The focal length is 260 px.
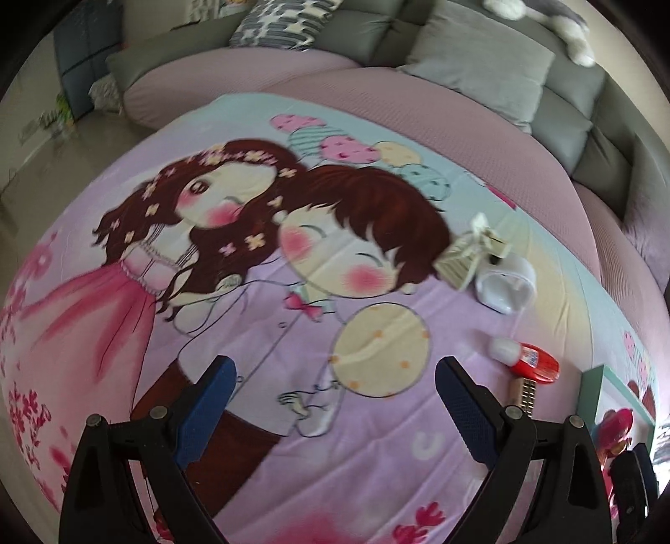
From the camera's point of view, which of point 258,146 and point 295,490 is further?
point 258,146

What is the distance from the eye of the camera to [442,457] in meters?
0.127

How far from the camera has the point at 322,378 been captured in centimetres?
14.5

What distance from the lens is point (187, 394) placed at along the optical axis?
7.6 cm

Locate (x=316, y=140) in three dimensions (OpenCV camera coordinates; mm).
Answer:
(-18, -159, 245)

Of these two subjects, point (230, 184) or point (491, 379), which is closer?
point (491, 379)

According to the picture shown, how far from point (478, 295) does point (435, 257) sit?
0.046 metres

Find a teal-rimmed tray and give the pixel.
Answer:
(586,395)

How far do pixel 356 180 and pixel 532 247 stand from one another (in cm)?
20.8

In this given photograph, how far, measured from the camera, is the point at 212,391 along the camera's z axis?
8.4 cm

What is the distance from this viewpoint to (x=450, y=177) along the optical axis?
0.254 meters

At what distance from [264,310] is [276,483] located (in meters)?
0.108

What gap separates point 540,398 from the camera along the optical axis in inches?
5.81

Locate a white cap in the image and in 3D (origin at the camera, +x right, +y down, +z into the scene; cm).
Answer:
(504, 350), at (12.3, 4.5, 15.3)

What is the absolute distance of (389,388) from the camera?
0.146m

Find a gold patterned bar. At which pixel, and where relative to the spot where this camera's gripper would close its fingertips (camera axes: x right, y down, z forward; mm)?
(526, 391), offset (144, 42, 10)

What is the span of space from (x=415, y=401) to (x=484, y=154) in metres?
0.390

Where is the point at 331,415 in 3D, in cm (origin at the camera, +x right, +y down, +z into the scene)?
(-0.1, 7.3, 13.5)

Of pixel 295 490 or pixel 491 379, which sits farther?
pixel 491 379

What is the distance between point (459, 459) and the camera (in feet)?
0.414

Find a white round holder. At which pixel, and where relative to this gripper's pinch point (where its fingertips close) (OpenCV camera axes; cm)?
[506,288], offset (14.0, -3.5, 4.5)
